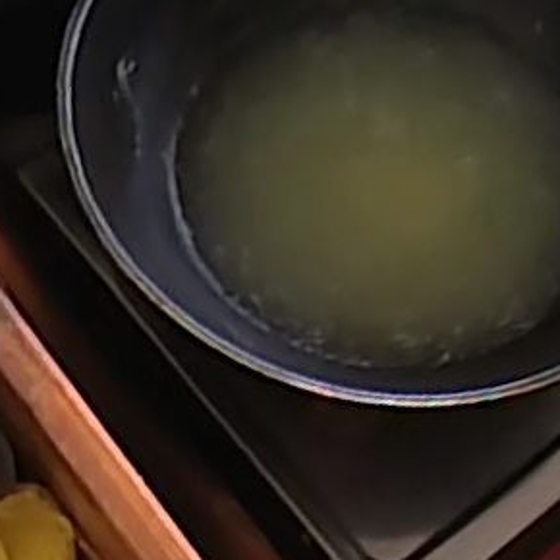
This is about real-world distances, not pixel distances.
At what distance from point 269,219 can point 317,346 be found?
8.1 cm

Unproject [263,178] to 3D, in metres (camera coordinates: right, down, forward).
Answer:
(-0.009, -0.054, 0.649)

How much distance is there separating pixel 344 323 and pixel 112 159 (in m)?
0.143

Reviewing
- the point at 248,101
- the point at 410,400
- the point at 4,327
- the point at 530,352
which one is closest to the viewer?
the point at 4,327

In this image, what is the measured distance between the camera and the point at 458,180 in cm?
64.9

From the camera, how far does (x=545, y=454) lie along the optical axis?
0.649 m

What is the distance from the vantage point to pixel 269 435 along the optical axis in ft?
2.062

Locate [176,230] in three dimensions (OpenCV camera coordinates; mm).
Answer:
(-53, -25, 621)

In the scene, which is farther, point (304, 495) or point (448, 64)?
point (448, 64)

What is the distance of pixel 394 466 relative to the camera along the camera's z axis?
64.7 cm

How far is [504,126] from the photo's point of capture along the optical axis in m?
0.666

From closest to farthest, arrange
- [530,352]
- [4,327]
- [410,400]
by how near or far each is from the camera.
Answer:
[4,327]
[410,400]
[530,352]

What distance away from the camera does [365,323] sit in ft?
1.997

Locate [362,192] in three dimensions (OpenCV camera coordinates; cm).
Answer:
(4.4, -4.7, 64.9)

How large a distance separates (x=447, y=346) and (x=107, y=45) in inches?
9.02

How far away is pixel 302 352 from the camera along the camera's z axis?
588 millimetres

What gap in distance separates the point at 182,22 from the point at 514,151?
0.633ft

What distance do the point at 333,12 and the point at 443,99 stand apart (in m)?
0.082

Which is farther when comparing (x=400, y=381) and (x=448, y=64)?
(x=448, y=64)

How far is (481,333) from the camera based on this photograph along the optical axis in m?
0.604

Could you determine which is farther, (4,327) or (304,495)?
(304,495)

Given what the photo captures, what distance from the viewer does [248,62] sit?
67.7cm

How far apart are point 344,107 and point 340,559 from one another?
24.9cm
